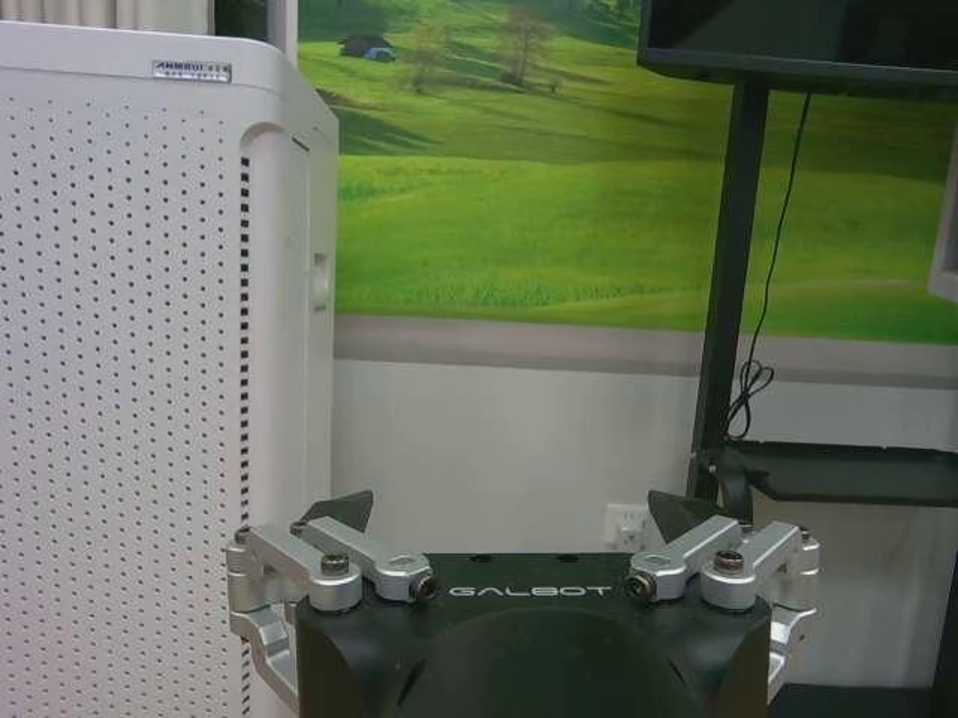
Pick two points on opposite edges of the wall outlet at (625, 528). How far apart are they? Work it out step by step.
Real size ≈ 7.4 cm
Opposite edges: (605, 528), (644, 528)
Size in pixels = 644 − 605 = 39 px
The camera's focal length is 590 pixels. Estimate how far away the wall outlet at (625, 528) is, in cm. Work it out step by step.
Distance = focal length × real size / size in pixels = 590 × 7.4 / 39 = 111.9 cm
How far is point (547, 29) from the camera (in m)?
1.01
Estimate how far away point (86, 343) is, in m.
0.56
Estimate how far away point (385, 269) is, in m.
1.07
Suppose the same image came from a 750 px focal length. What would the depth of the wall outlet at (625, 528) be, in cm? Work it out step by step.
Distance = focal length × real size / size in pixels = 750 × 7.4 / 39 = 142.3 cm
